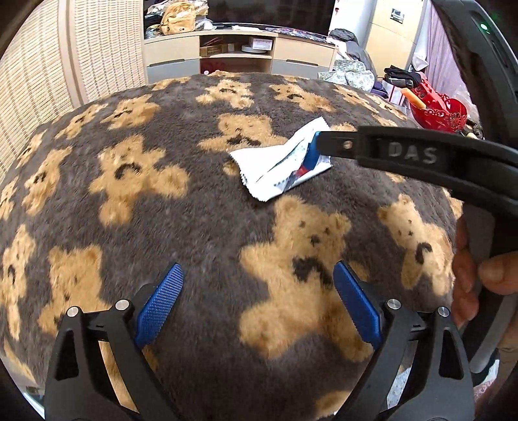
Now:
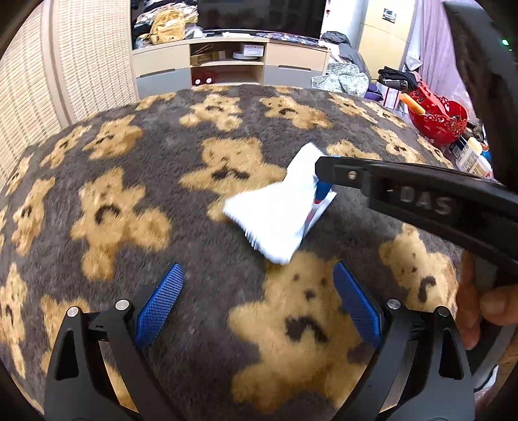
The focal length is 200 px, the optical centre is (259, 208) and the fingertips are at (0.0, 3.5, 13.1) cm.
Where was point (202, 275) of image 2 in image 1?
[218, 217]
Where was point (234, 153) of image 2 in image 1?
[247, 126]
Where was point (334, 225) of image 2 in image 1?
[336, 187]
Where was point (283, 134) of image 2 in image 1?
[290, 114]
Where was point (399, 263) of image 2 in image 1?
[396, 225]
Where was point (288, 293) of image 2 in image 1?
[295, 236]
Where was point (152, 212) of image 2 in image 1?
[172, 168]
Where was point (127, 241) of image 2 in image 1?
[147, 191]
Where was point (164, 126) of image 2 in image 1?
[181, 103]
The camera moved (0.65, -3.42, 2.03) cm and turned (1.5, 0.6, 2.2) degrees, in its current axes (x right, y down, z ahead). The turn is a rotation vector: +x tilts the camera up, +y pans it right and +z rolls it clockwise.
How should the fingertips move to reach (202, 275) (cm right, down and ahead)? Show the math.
Same point in image 1: (218, 217)
Lens distortion: too large to triangulate
Estimated depth ≈ 13.0 cm
Right of the camera ≈ -4.0 cm
Down from the camera ≈ 4.7 cm
From the fingertips = (right, down, depth) - fingertips = (-4.0, 4.7, 13.0) - (0.0, 3.5, 13.1) = (-4.0, 1.2, -0.1) cm
Is that point where the fingertips would close? maybe
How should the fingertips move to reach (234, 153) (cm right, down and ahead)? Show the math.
Same point in image 1: (247, 126)
Lens distortion: too large to triangulate
Estimated depth ≈ 21.5 cm
Right of the camera ≈ -2.8 cm
Down from the camera ≈ -6.1 cm
From the fingertips = (right, down, depth) - fingertips = (-2.8, -6.1, 21.5) - (0.0, 3.5, 13.1) = (-2.8, -9.6, 8.4) cm
Is that point where the fingertips would close? no
